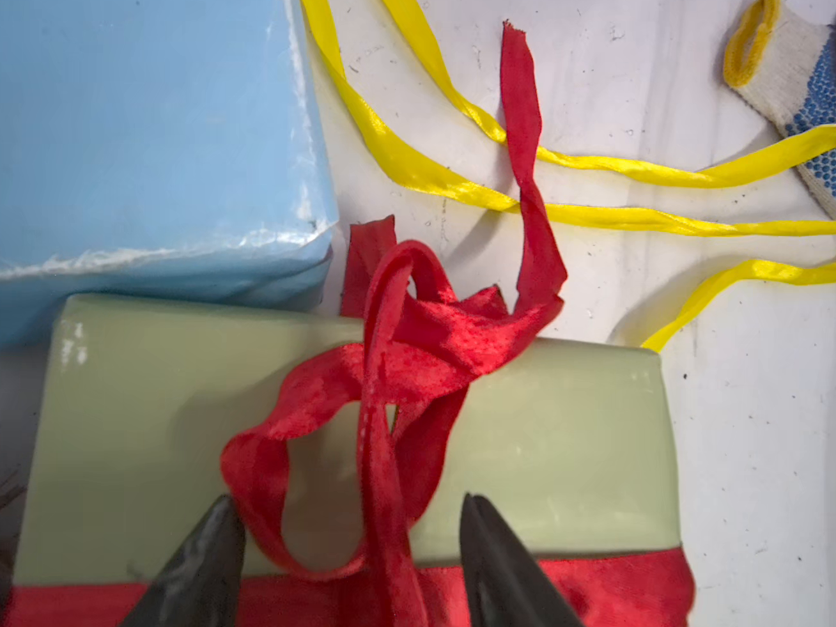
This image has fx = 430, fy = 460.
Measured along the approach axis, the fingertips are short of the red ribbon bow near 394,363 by two centimetres.
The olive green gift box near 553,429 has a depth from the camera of twelve centimetres.
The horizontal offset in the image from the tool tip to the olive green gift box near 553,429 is five centimetres to the right.
